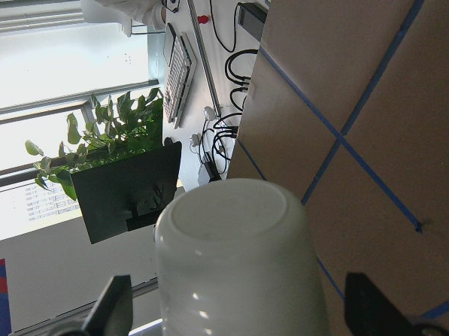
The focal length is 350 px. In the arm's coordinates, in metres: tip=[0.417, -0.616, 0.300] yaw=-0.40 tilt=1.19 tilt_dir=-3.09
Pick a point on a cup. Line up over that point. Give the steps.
Cup: at (238, 261)
Going straight down, the gripper lands: right of the picture
Offset right in the picture ~ 0.007 m (as if seen from straight overhead; perspective puts the point's pixel left of the landing spot)
Offset up in the picture ~ 0.021 m
Picture right, in the arm's axes = (cos(yaw), sin(yaw)) = (cos(-0.40), sin(-0.40)) = (0.921, -0.389)
Picture up, in the arm's axes = (-sin(yaw), cos(yaw)) = (0.389, 0.921)
Move = offset right * picture right + offset up * picture up = 0.007 * (0.921, -0.389) + 0.021 * (0.389, 0.921) = (0.015, 0.017) m
Goal = tip + move = (0.417, -0.616) + (0.015, 0.017) = (0.432, -0.599) m
Length of the move = sqrt(0.015**2 + 0.017**2) = 0.023 m
Lined up to begin with (within 0.02 m)? 0.023 >= 0.02, so no
